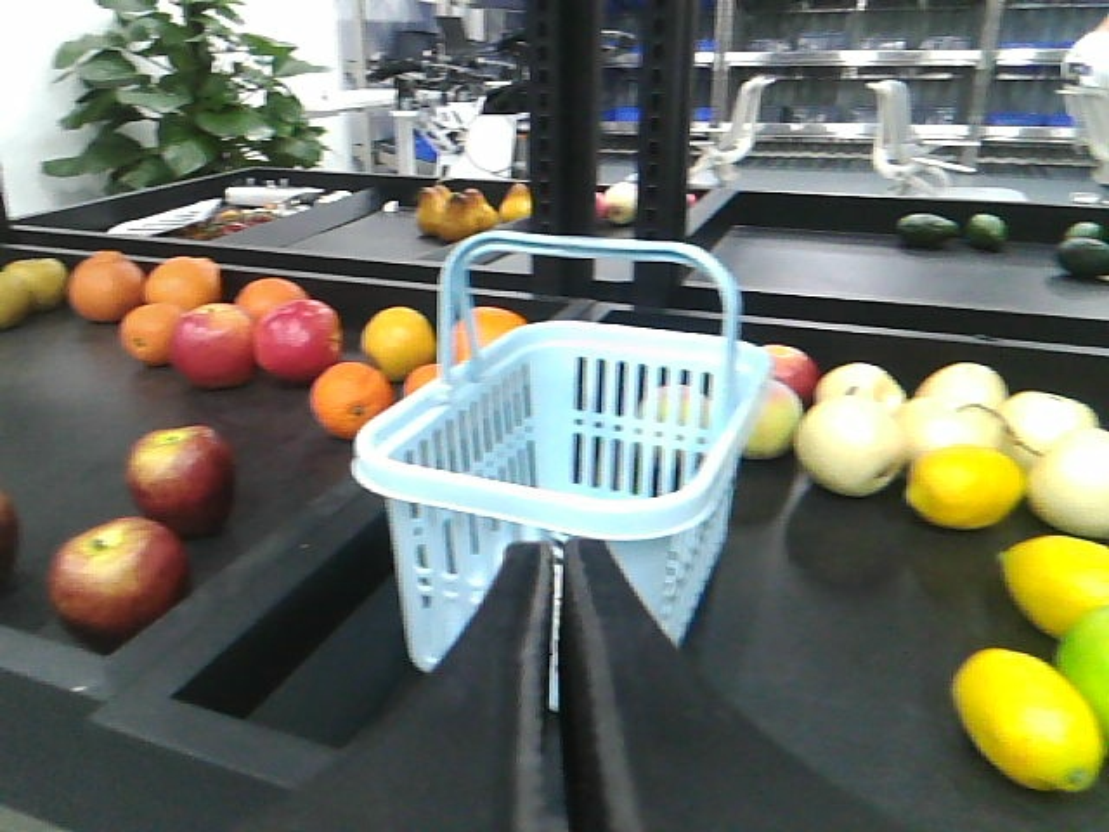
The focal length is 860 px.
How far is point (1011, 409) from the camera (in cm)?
74.1
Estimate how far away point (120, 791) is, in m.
0.411
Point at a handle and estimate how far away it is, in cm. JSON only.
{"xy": [487, 241], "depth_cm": 51.2}
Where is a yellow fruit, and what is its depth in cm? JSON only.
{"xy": [1026, 718], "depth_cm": 42.8}
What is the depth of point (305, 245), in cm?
165.6
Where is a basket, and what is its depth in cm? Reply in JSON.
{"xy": [579, 429], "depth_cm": 68.9}
